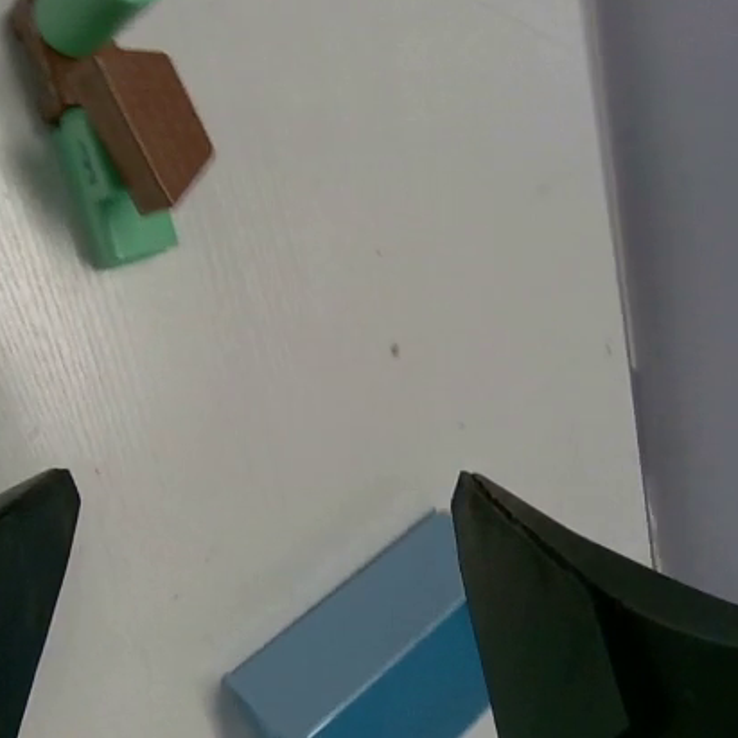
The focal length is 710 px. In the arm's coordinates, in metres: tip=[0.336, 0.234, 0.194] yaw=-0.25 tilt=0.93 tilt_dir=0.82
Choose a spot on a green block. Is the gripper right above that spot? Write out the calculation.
Green block: pixel (83, 6)
Where the gripper would land: (48, 409)
Offset right in the image ≈ -0.003 m
Offset up in the image ≈ 0.138 m
Image right, in the arm's axes = (cos(yaw), sin(yaw)) = (cos(-0.25), sin(-0.25)) = (0.969, -0.247)
Image up, in the arm's axes = (-sin(yaw), cos(yaw)) = (0.247, 0.969)
Move = offset right · image right + offset up · image up = -0.003 · (0.969, -0.247) + 0.138 · (0.247, 0.969) = (0.031, 0.134) m
Target = tip + move = (0.336, 0.234) + (0.031, 0.134) = (0.367, 0.368) m
Distance to move = √(0.031² + 0.134²) = 0.138 m
Lined up (within 0.02 m)? 0.138 ≥ 0.02, so no
